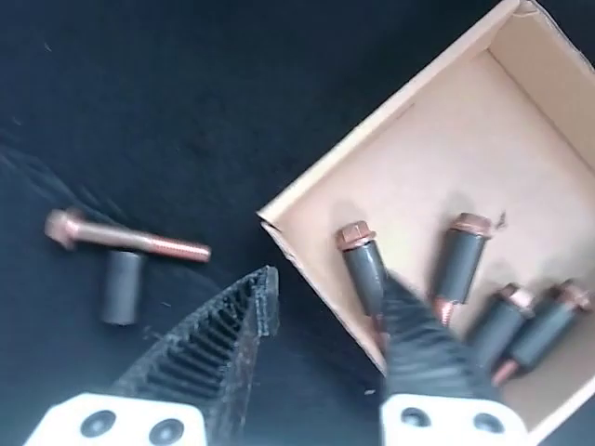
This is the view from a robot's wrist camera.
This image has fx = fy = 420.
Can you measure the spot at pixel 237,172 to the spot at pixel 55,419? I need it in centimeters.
My estimate is 15.8cm.
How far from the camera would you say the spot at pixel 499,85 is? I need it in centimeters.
Around 22.5cm.
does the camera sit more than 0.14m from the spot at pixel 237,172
yes
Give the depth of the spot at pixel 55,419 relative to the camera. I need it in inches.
Somewhere near 2.9in.
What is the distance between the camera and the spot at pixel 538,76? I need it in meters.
Roughly 0.212m from the viewpoint.
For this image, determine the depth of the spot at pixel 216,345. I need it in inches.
3.9in.
